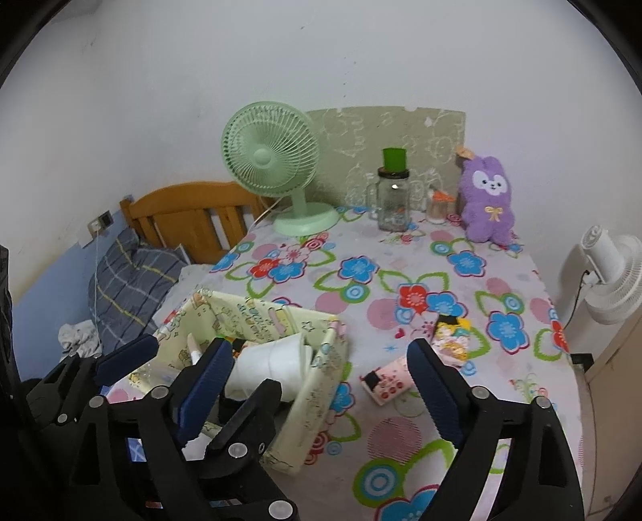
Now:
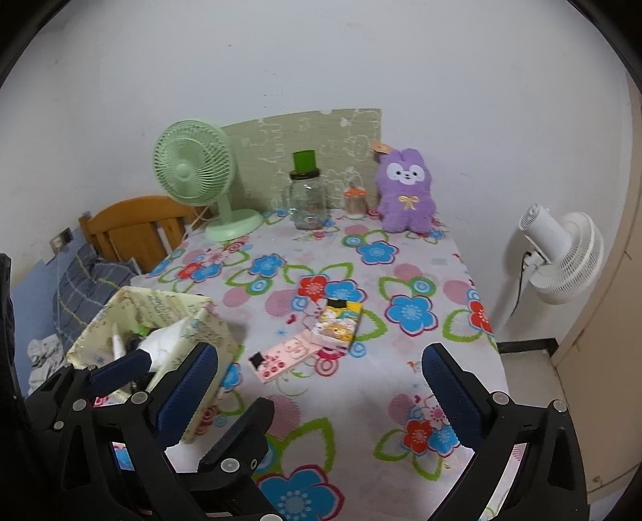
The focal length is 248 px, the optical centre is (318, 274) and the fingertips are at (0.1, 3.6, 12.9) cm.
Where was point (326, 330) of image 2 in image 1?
[445, 349]
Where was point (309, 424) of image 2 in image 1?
[429, 446]
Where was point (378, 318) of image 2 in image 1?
[481, 334]
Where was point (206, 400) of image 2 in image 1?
[316, 426]
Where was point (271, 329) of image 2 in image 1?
[379, 344]
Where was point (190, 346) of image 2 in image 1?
[321, 376]
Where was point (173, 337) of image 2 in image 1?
[290, 361]
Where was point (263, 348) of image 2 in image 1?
[376, 366]
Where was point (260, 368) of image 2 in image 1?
[376, 388]
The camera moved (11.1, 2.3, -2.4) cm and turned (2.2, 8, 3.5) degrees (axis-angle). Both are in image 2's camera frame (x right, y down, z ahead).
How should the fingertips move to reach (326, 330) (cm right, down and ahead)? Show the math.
Match in image 1: (445, 349)
Lens distortion: too large to triangulate
Depth ~ 29.9 cm
Right of the camera ~ 0.9 cm
Down from the camera ~ 6.9 cm
Offset = (right, down, depth) - fingertips = (0.9, 6.9, 29.9) - (0.1, 3.6, 12.9) = (0.8, 3.3, 17.0) cm
Is that point where the fingertips would close? no
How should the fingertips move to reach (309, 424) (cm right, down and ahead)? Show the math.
Match in image 1: (429, 446)
Lens distortion: too large to triangulate
Depth ~ 22.7 cm
Right of the camera ~ -1.0 cm
Down from the camera ~ 15.9 cm
Offset = (right, down, depth) - fingertips = (-1.0, 15.9, 22.7) - (0.1, 3.6, 12.9) = (-1.1, 12.3, 9.8) cm
Is that point where the fingertips would close? no
